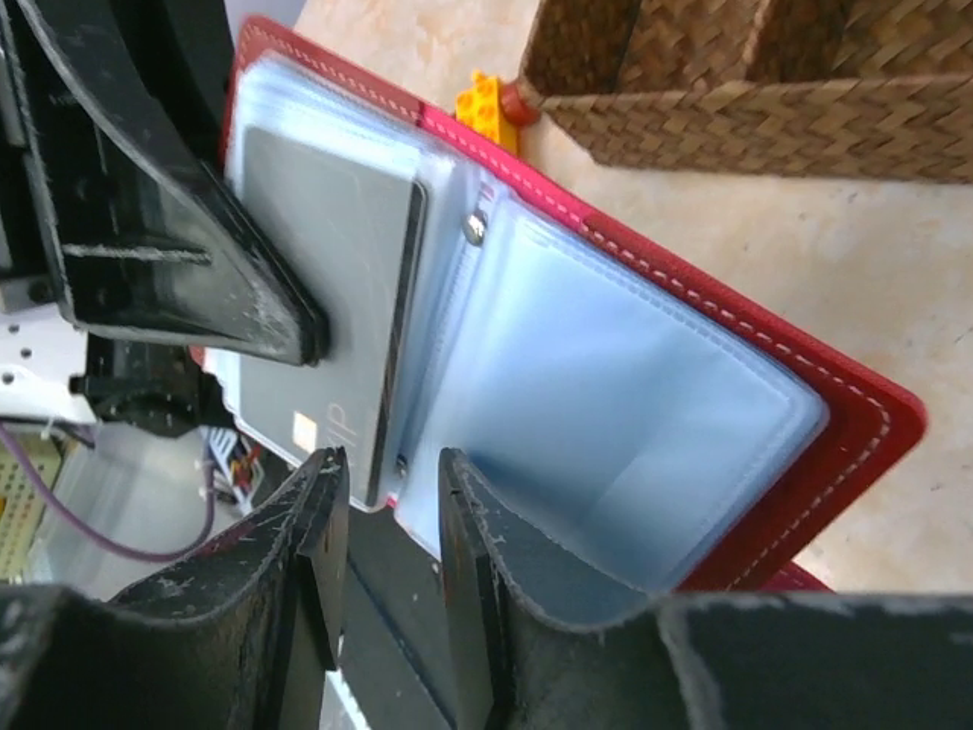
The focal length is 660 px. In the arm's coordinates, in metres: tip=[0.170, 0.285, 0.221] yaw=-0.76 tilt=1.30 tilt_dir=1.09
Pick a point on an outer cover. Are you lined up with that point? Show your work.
Outer cover: pixel (873, 432)
Going straight down, the gripper lands at: (419, 466)
Offset right in the image ≈ 0.090 m
Offset up in the image ≈ -0.004 m
Image right, in the arm's axes = (cos(yaw), sin(yaw)) = (cos(-0.76), sin(-0.76)) = (0.725, -0.689)
Image up, in the arm's axes = (-sin(yaw), cos(yaw)) = (0.689, 0.725)
Move = offset right × image right + offset up × image up = 0.090 × (0.725, -0.689) + (-0.004) × (0.689, 0.725) = (0.062, -0.065) m
Target = tip + move = (0.170, 0.285) + (0.062, -0.065) = (0.232, 0.220) m
Distance to move = √(0.062² + (-0.065)²) = 0.090 m
Lined up (within 0.02 m)? 0.090 ≥ 0.02, so no
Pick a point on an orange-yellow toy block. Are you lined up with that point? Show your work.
Orange-yellow toy block: pixel (484, 99)
Going straight down, the gripper lands at: (419, 466)
Offset right in the image ≈ -0.088 m, after correcting for the viewing angle (in raw pixels, the point is right of the landing spot)
Offset up in the image ≈ 0.253 m
Image right, in the arm's axes = (cos(yaw), sin(yaw)) = (cos(-0.76), sin(-0.76)) = (0.725, -0.689)
Image up, in the arm's axes = (-sin(yaw), cos(yaw)) = (0.689, 0.725)
Move = offset right × image right + offset up × image up = -0.088 × (0.725, -0.689) + 0.253 × (0.689, 0.725) = (0.111, 0.244) m
Target = tip + move = (0.170, 0.285) + (0.111, 0.244) = (0.281, 0.529) m
Distance to move = √(0.111² + 0.244²) = 0.268 m
Lined up (within 0.02 m)? 0.268 ≥ 0.02, so no
